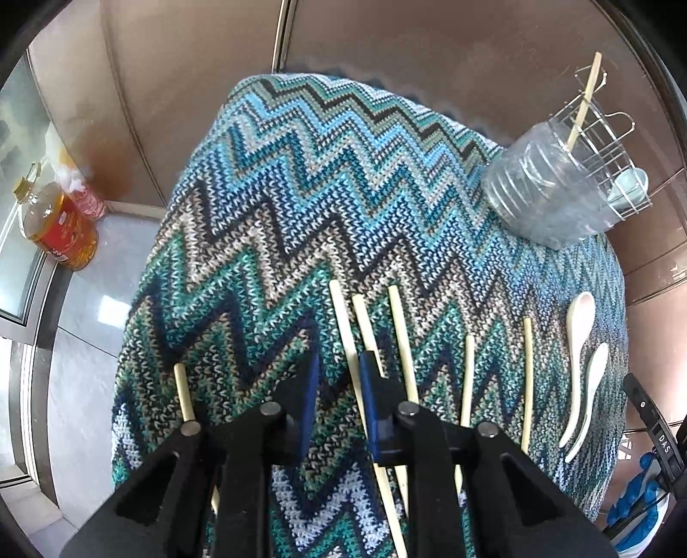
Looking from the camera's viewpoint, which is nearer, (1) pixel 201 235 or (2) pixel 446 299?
(1) pixel 201 235

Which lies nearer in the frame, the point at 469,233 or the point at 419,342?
the point at 419,342

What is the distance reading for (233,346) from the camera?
0.117 m

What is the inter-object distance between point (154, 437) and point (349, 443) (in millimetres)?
100

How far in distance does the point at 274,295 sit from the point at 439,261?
0.104 m

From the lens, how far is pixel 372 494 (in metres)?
0.109

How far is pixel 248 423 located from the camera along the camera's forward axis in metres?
0.068

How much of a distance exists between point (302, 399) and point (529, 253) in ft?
0.735

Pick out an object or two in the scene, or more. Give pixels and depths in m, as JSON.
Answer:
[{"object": "zigzag cloth", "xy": [300, 181], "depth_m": 0.152}]

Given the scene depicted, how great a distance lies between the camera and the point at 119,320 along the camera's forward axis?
0.488 metres

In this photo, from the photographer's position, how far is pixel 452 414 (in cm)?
13.3

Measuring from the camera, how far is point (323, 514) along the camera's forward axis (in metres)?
0.100

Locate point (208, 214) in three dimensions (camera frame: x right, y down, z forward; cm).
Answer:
(-7.1, -4.0, 12.5)

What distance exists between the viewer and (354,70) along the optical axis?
0.675 feet

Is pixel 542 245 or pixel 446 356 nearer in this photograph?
pixel 446 356

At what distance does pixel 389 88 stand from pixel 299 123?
0.137m

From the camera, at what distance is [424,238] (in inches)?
6.43

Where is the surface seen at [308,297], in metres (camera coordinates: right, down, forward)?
(-0.016, 0.004, 0.134)
